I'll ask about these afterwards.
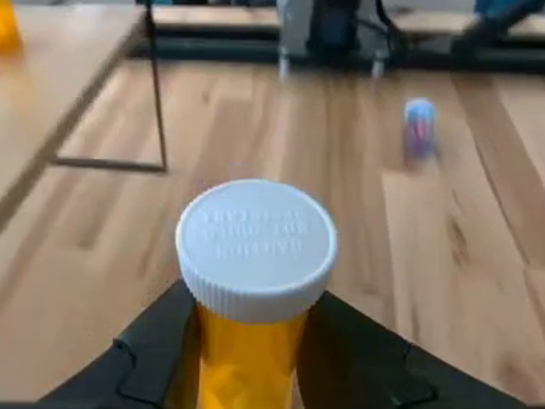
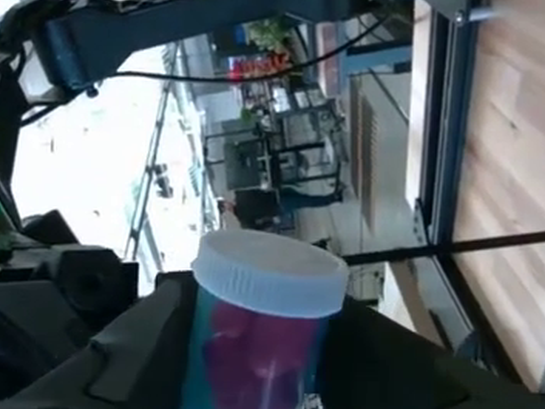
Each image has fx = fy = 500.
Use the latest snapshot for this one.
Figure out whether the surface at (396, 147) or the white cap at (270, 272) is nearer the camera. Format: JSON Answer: {"answer": "white cap at (270, 272)"}
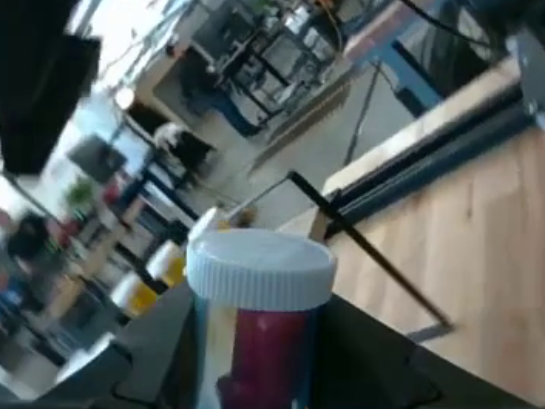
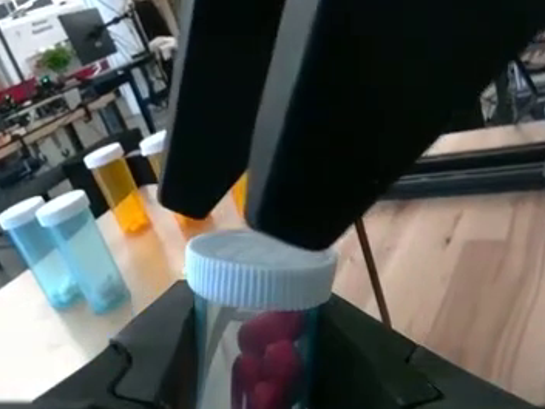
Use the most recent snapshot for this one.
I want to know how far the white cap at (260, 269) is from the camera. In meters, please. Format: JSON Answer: {"answer_m": 0.081}
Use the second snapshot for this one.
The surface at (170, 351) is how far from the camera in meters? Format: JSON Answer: {"answer_m": 0.079}
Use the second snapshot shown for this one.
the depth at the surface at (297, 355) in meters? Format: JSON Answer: {"answer_m": 0.084}
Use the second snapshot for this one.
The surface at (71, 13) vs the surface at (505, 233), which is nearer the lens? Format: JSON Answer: {"answer": "surface at (71, 13)"}
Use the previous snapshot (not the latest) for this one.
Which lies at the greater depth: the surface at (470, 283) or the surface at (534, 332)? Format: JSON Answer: {"answer": "surface at (470, 283)"}
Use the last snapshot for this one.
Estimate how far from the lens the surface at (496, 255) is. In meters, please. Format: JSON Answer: {"answer_m": 0.448}
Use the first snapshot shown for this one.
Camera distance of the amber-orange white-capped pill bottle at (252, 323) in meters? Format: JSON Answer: {"answer_m": 0.080}
